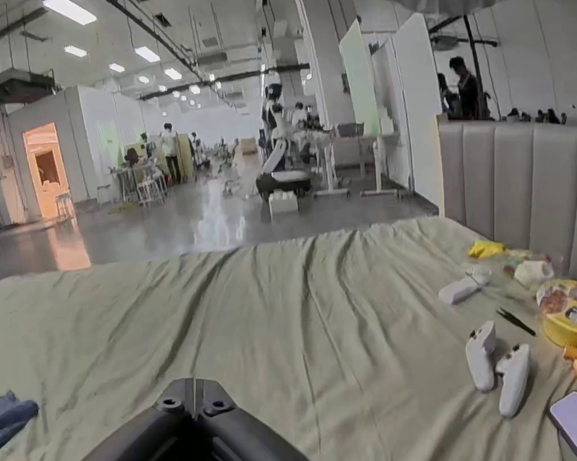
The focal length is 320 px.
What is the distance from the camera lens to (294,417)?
411 mm

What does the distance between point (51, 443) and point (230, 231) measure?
300.1 cm

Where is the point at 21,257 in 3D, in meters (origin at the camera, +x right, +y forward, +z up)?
(-3.528, 3.292, -0.337)

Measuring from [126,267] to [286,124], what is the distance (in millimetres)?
3416

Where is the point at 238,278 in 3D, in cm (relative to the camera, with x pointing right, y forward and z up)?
(-13.5, 88.0, -13.3)

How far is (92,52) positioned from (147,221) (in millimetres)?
5170

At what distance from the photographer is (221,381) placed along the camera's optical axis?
19.18 inches

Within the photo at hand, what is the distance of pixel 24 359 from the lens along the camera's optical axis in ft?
1.670

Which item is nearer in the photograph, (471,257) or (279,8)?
(471,257)

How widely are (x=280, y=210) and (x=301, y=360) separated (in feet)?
10.242

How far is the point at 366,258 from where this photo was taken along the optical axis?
0.927m

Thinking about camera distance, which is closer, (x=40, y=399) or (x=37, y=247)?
(x=40, y=399)

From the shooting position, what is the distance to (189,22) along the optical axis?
661.0 centimetres

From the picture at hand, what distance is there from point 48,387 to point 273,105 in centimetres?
403.8

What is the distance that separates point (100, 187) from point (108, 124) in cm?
167.7

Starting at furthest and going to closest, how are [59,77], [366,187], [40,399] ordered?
[59,77], [366,187], [40,399]

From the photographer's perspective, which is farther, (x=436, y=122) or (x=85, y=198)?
(x=85, y=198)

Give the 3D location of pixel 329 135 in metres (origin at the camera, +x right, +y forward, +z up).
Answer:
(0.566, 4.165, 1.225)

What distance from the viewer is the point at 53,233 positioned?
4.326 metres

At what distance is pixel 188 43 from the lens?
22.230 ft

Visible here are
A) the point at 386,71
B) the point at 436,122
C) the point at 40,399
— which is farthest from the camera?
the point at 386,71

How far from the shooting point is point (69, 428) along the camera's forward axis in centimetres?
35.2

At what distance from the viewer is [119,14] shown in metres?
5.283
